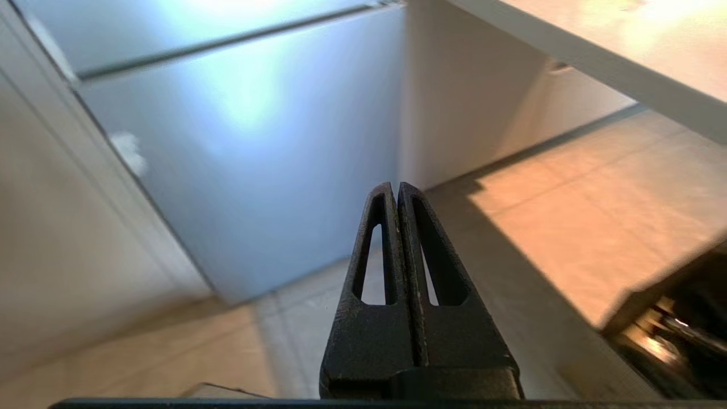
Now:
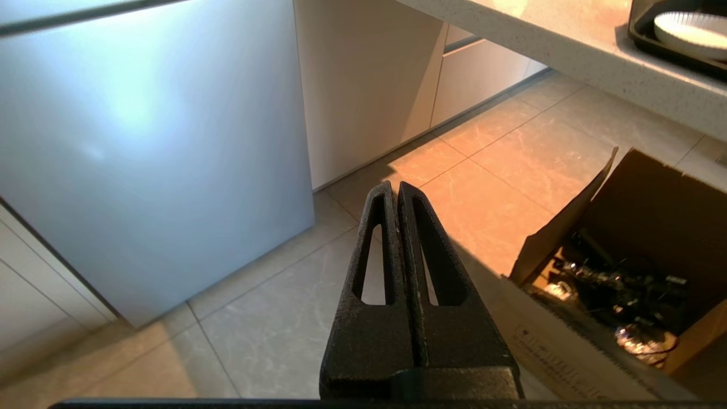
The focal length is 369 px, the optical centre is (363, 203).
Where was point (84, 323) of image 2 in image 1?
[189, 295]
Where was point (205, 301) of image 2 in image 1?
[290, 293]
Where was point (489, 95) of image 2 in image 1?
[601, 114]
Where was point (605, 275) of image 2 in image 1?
[723, 344]
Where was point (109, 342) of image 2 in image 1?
[206, 315]
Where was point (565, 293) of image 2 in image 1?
[671, 355]
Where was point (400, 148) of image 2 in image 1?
[493, 164]
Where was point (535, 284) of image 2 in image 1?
[629, 335]
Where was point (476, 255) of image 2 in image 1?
[563, 291]
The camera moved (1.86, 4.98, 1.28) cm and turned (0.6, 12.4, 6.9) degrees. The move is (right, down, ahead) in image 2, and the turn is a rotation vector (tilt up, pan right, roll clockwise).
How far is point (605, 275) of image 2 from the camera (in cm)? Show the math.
Same point in image 1: (723, 344)
Lens distortion: small
Corrected for the turn = (723, 344) rotated by (-0.6, -12.4, -6.9) degrees = (605, 292)
Disparity in y = 292 − 275 = 17 px
Pixels from centre = 292 − 203 = 89 px
Depth = (focal length × move down − pixels from centre × move ahead) / disparity = (369 × 4.98 − 89 × 1.28) / 17 = (1837.62 − 113.92) / 17 = 1723.7 / 17 = 101.4 cm
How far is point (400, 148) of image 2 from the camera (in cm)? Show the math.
Same point in image 1: (493, 164)
Lens distortion: small
Corrected for the turn = (493, 164) rotated by (-0.6, -12.4, -6.9) degrees = (403, 160)
Disparity in y = 160 − 148 = 12 px
Pixels from centre = 160 − 203 = -43 px
Depth = (focal length × move down − pixels from centre × move ahead) / disparity = (369 × 4.98 − (-43) × 1.28) / 12 = (1837.62 − (-55.04)) / 12 = 1892.66 / 12 = 157.7 cm
